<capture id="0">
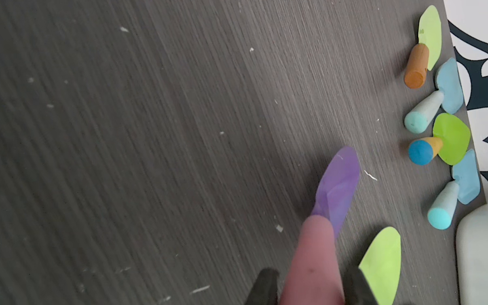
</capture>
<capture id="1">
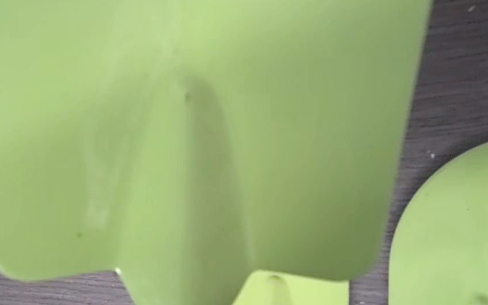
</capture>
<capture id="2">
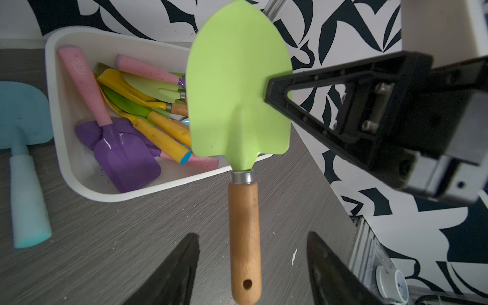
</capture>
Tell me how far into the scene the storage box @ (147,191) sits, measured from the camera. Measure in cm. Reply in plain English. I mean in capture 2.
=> The z-distance from the camera to the storage box @ (147,191) is 21.9cm.
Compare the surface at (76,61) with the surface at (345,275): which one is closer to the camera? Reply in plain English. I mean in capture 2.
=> For the surface at (76,61) versus the surface at (345,275), closer to the camera is the surface at (345,275).
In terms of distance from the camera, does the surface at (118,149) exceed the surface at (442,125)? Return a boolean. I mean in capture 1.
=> False
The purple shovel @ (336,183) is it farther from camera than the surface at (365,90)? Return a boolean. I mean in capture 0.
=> False
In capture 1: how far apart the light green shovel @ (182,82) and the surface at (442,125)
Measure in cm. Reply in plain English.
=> Measured point to point, the light green shovel @ (182,82) and the surface at (442,125) are 15.8cm apart.
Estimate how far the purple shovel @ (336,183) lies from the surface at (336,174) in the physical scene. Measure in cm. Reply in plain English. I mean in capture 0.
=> The distance from the surface at (336,174) to the purple shovel @ (336,183) is 0.6cm.
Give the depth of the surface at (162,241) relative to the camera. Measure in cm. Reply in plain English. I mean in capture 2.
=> The distance from the camera to the surface at (162,241) is 26.8cm.
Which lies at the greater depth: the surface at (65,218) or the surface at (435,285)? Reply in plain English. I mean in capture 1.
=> Measured from the camera, the farther of the surface at (65,218) and the surface at (435,285) is the surface at (435,285).
